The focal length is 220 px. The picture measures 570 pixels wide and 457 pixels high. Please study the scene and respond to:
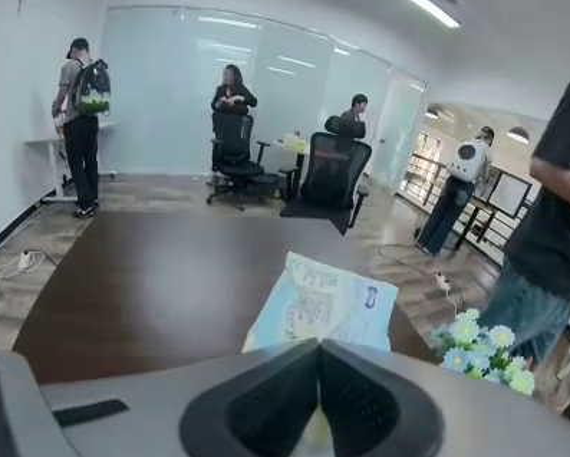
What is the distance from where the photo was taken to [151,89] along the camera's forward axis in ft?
8.50

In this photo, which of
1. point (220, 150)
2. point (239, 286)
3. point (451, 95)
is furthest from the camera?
point (451, 95)

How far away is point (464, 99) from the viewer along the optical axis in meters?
2.61

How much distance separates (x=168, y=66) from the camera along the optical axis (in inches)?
98.02

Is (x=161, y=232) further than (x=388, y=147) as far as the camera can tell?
No

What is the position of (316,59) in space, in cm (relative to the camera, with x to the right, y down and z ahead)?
(38.1, -252.2, 276.8)

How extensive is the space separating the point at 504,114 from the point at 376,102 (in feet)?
6.91

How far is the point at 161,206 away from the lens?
2.39 m

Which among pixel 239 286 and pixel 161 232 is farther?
pixel 161 232

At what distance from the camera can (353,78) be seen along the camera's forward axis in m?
2.97

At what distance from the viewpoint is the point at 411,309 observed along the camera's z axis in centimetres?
142.4

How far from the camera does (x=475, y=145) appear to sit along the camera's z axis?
1.63 m

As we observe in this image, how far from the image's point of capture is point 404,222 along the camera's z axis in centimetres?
301.0

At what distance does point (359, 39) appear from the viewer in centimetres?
264.1

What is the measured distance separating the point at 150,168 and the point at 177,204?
1238mm

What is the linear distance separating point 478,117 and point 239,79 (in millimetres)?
4833

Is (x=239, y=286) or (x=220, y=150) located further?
(x=220, y=150)

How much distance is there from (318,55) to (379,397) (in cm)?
377.5

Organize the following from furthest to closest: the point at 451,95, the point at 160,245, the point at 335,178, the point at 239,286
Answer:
the point at 451,95 → the point at 335,178 → the point at 160,245 → the point at 239,286

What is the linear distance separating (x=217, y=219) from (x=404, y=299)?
60.42 inches

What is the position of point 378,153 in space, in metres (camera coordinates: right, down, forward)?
(1.711, -1.442, 3.711)

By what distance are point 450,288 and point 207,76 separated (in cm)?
394.3

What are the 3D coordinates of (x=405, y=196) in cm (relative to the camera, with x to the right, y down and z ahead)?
(256.2, -72.1, 417.4)
